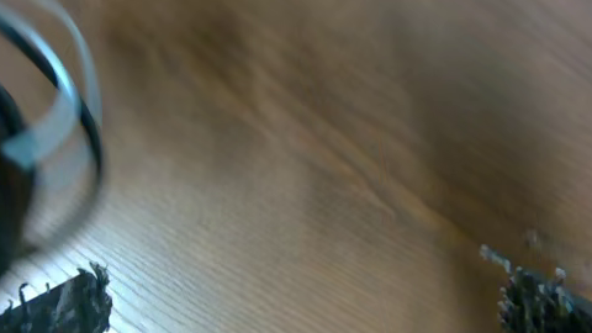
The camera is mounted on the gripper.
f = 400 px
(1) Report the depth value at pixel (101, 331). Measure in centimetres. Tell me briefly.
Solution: Estimated at 9.8 cm.
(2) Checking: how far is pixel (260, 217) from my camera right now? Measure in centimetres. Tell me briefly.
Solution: 28.3 cm.
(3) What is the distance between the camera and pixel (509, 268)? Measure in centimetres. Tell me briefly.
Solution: Roughly 30.6 cm.
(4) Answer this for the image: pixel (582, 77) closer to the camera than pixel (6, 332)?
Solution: nope
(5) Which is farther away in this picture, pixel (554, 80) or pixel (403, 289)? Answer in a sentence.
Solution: Pixel (554, 80) is deeper.
